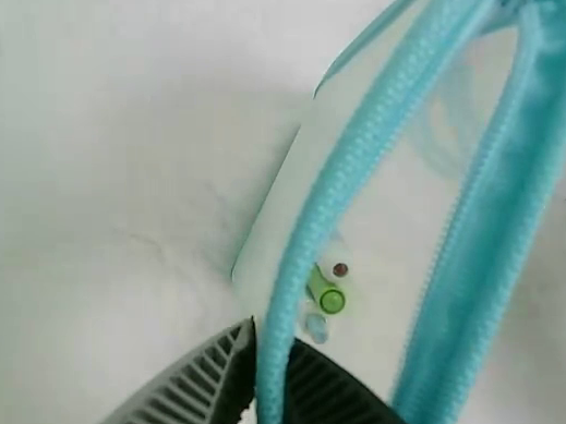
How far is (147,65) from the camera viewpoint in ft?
1.068

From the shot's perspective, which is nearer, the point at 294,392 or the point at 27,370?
the point at 294,392

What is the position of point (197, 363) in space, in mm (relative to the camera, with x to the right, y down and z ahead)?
(-20, 36, 114)

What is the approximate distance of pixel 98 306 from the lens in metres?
0.302

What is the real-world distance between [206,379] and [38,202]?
0.256 m

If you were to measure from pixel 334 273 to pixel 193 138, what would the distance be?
0.402 feet

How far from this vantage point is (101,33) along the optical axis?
0.333m

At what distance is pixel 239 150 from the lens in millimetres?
311

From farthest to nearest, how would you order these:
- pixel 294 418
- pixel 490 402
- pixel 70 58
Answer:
pixel 70 58, pixel 490 402, pixel 294 418

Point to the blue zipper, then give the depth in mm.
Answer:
[372,143], 99 mm

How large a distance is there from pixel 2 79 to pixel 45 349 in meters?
0.181

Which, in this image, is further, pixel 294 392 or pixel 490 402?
pixel 490 402

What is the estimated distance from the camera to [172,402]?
0.097 metres

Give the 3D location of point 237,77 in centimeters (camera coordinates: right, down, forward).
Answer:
(-2.9, -8.5, 31.8)

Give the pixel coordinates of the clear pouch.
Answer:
(274, 232)

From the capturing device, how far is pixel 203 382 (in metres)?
0.106

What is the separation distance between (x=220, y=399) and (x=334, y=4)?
0.925 feet

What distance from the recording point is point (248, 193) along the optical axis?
1.006 ft

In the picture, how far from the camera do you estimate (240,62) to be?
0.320 m
